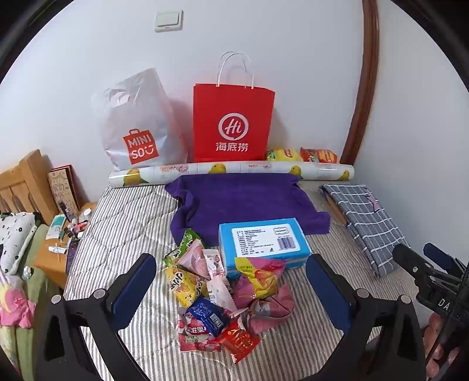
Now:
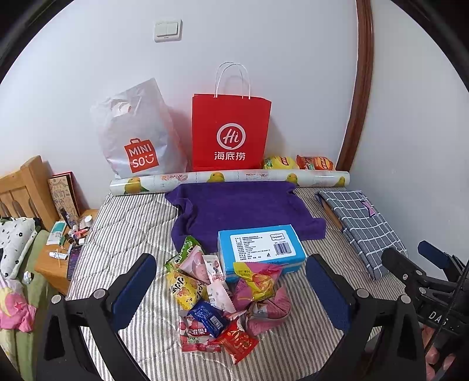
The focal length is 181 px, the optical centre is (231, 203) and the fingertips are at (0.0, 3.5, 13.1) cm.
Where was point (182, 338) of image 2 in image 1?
[180, 336]
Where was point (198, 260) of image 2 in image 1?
[198, 254]
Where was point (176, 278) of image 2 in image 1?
[174, 274]
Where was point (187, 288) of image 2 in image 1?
[186, 284]
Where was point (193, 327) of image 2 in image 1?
[192, 325]
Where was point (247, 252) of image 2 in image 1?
[250, 246]
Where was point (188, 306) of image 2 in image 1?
[187, 303]
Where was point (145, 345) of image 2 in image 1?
[142, 343]
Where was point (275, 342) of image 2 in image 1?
[277, 341]
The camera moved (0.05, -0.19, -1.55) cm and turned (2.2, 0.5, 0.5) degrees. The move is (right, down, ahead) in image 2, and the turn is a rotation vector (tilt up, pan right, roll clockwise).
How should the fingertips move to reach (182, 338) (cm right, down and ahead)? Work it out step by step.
In image 1: (180, 336)
Lens distortion: large, but it mostly cancels out here
Corrected for the turn = (180, 336) rotated by (-2.2, -0.5, -0.5) degrees = (178, 348)
Parallax in y = 348 − 338 = 10 px
Pixels from centre = 348 − 203 = 145 px
Depth = (focal length × move down − pixels from centre × move ahead) ÷ parallax = (181 × (-0.19) − 145 × (-1.55)) ÷ 10 = (-34.39 − (-224.75)) ÷ 10 = 190.36 ÷ 10 = 19.0 cm
Right of the camera ≈ -6.7 cm
Down from the camera ≈ 18.4 cm
Offset = (right, down, depth) − fingertips = (-6.7, 18.4, 19.0) − (0.0, 3.5, 13.1) = (-6.7, 14.9, 5.9) cm
Would closing now pinch that exact spot? no
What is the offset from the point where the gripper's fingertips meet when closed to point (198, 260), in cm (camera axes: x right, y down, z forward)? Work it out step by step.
In image 1: (198, 254)
Lens distortion: small
Corrected for the turn = (198, 254) rotated by (-2.2, -0.5, -0.5) degrees = (196, 262)
Parallax in x = 196 − 198 = -2 px, too small to triangulate
Depth by eye ≈ 29.8 cm
Right of the camera ≈ -5.7 cm
Down from the camera ≈ 9.8 cm
Offset = (right, down, depth) − fingertips = (-5.7, 9.8, 29.8) − (0.0, 3.5, 13.1) = (-5.7, 6.3, 16.7) cm
Would closing now pinch that exact spot? no
